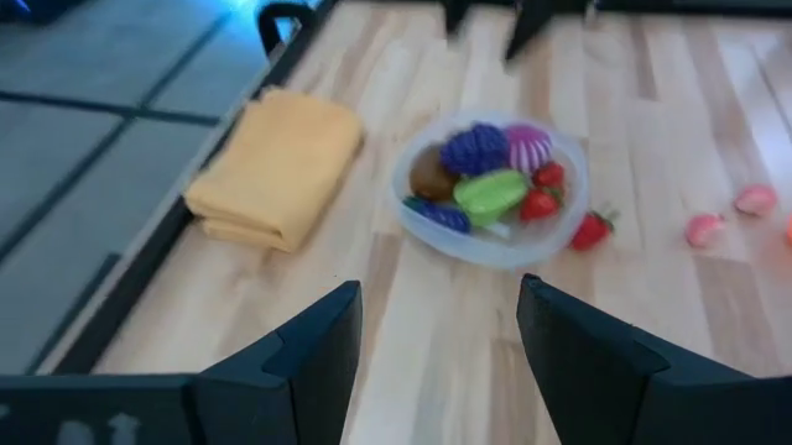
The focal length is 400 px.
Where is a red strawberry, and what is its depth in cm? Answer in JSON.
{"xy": [540, 205], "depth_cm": 37.0}
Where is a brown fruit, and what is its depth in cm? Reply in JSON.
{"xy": [433, 181], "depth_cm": 37.6}
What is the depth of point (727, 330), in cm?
32.1
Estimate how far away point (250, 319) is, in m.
0.353
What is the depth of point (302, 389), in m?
0.063
